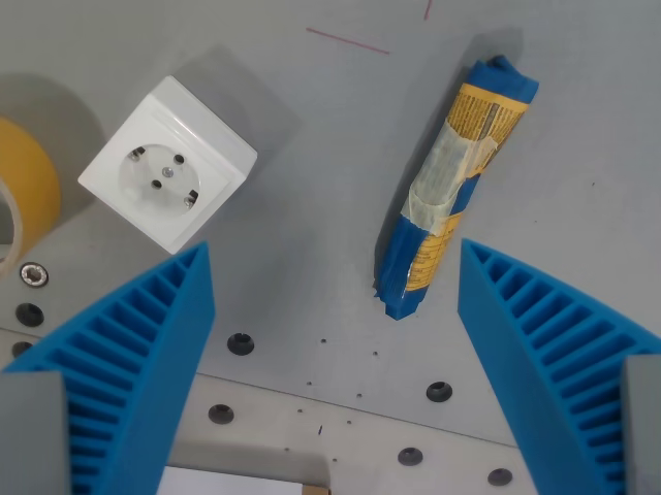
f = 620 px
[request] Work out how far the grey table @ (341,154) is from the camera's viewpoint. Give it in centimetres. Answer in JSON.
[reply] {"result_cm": 35.5}
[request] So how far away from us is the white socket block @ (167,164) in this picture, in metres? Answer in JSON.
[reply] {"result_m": 0.322}
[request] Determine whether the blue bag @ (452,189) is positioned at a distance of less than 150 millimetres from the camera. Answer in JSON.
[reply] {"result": false}
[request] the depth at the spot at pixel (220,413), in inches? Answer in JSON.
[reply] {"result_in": 17.2}
